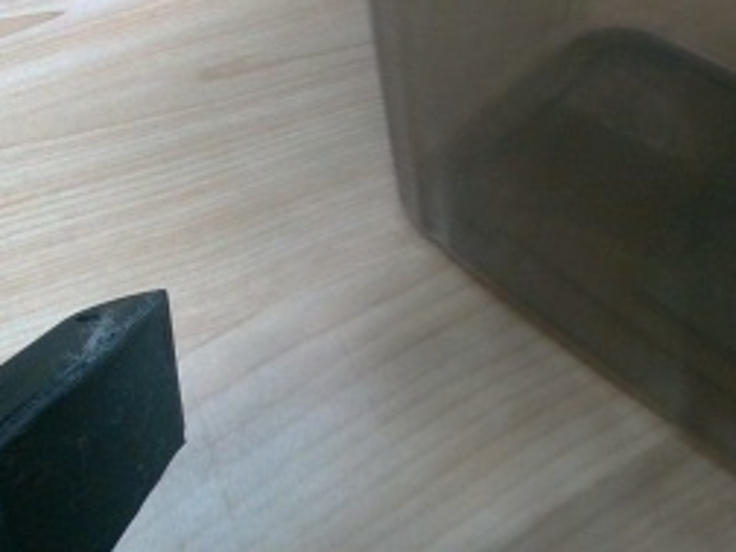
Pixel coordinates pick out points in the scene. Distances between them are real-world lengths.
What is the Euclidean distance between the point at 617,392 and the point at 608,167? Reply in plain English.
The vector from the point at 617,392 to the point at 608,167 has a length of 6.8 centimetres.
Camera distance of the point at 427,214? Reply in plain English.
The range from the camera to the point at 427,214 is 16.8 centimetres.
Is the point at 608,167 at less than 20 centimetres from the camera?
yes
